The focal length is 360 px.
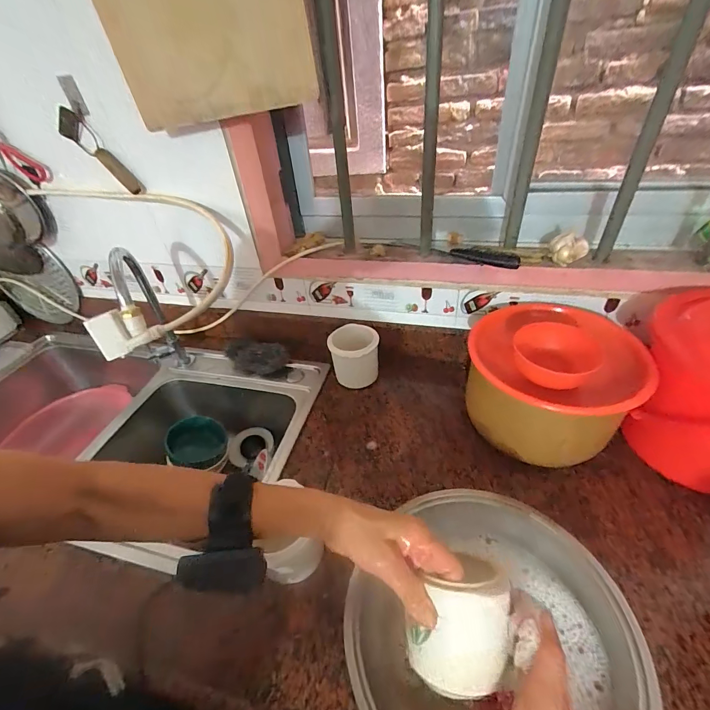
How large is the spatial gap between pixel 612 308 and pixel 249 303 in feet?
2.206

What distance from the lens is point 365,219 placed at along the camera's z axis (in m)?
0.732

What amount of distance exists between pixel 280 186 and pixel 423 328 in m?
0.384

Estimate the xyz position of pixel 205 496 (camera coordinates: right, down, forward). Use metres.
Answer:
(-0.134, 0.127, 0.321)

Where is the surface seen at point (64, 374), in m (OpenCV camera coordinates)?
(-0.724, 0.049, 0.891)

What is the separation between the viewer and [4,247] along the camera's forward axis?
71.9 cm

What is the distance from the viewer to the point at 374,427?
62.2 cm

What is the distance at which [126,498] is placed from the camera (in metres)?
0.305

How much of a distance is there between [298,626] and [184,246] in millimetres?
670

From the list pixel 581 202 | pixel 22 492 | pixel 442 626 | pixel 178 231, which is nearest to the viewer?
pixel 22 492

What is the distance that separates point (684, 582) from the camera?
414 mm

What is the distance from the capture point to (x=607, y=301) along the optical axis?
572 millimetres

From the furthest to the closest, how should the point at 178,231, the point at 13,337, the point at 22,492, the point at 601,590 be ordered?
the point at 13,337 > the point at 178,231 > the point at 601,590 > the point at 22,492

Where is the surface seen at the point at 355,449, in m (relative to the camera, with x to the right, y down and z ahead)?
(0.001, 0.156, 0.593)

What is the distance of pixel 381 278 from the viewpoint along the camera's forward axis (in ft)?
2.164

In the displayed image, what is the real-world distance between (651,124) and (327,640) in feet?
2.388

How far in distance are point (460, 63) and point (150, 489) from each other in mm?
1110

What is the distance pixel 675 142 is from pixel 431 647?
1.197 meters

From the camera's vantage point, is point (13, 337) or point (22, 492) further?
point (13, 337)

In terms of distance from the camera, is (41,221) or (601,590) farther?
(41,221)

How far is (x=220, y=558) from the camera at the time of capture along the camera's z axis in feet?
1.009

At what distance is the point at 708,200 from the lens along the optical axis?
1.857 feet

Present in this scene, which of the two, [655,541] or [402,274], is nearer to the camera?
[655,541]
